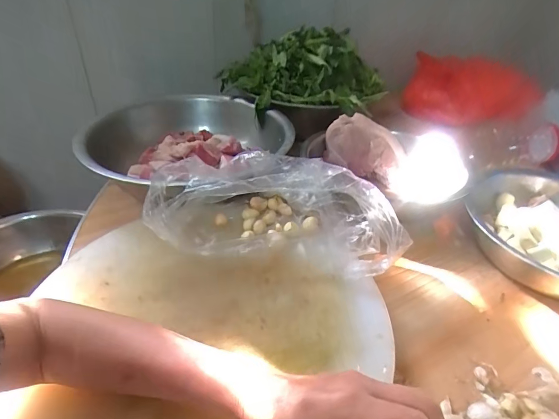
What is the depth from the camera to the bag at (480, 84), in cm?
93.4
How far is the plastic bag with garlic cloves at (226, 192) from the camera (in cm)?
49.2
